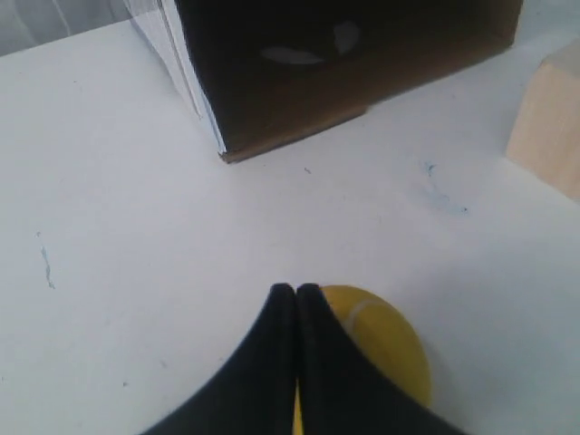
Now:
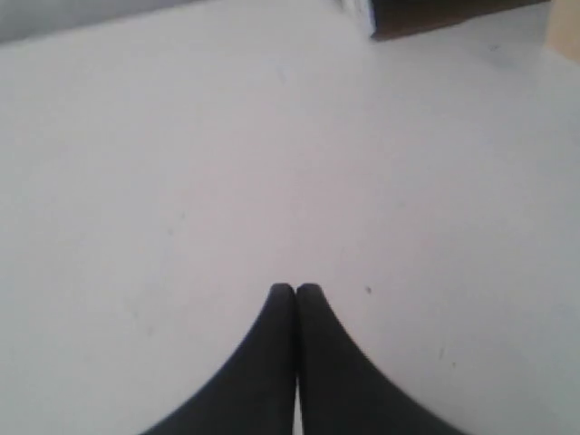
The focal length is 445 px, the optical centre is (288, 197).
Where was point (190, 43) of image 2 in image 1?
out of view
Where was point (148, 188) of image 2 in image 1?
out of view
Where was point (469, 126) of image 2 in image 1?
hidden
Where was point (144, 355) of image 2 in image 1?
out of view
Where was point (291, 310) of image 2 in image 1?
on the gripper
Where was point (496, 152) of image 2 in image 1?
out of view
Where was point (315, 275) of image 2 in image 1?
out of view
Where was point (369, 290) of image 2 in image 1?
out of view
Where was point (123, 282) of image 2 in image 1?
out of view
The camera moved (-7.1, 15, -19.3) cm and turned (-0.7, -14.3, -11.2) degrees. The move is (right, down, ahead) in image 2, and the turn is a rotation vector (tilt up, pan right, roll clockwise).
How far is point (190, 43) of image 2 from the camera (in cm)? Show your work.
In image 1: out of view, so can't triangulate
Depth ≈ 55.2 cm
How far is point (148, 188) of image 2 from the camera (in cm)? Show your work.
In image 1: out of view, so can't triangulate
Depth ≈ 34.4 cm
